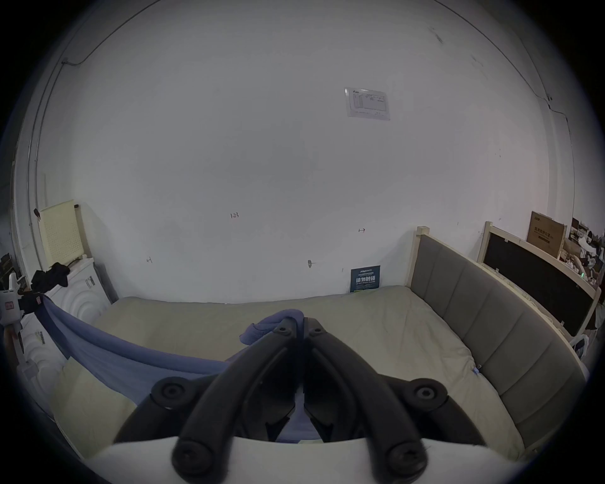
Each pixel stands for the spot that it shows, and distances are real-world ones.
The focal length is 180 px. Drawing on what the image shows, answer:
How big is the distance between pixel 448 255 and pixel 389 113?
0.72m

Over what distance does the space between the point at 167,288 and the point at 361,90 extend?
61.12 inches

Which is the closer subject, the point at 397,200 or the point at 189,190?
the point at 189,190

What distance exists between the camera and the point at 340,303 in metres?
0.86

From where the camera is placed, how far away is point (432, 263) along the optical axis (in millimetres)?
703

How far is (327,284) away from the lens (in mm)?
957

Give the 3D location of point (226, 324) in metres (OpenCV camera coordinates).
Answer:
(-0.357, 0.384, 0.739)

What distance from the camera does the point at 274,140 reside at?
27.44 inches

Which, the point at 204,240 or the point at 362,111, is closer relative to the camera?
the point at 362,111

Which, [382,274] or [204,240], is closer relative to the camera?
[204,240]

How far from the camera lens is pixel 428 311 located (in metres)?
0.66

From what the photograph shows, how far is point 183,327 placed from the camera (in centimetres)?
69.5

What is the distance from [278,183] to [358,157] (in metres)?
0.39

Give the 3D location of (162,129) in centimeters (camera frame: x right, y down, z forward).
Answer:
(-71.3, -57.4, 60.3)

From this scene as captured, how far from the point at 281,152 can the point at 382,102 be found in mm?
569

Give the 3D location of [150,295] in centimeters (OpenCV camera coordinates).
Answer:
(-106.3, 37.2, 91.5)

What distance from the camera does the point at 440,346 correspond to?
47.0 centimetres

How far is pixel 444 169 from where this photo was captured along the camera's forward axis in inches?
30.51

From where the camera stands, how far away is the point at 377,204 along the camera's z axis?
82.6 centimetres

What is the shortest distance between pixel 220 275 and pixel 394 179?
3.391ft

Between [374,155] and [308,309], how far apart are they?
81.0 centimetres
